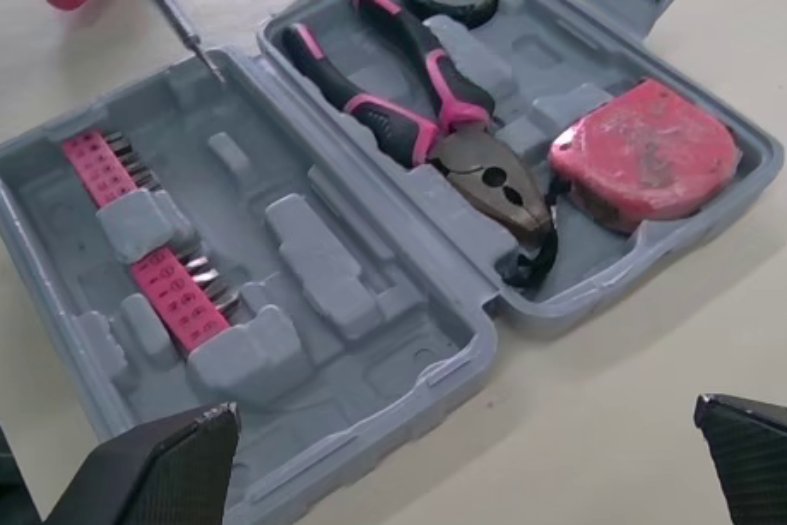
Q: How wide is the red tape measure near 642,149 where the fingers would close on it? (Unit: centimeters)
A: Roughly 5.9 centimeters.
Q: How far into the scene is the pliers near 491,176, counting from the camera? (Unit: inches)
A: Roughly 9.9 inches.
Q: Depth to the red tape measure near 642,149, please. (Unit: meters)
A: Roughly 0.240 meters.
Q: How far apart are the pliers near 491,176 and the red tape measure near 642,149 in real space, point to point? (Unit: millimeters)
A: Roughly 54 millimeters.
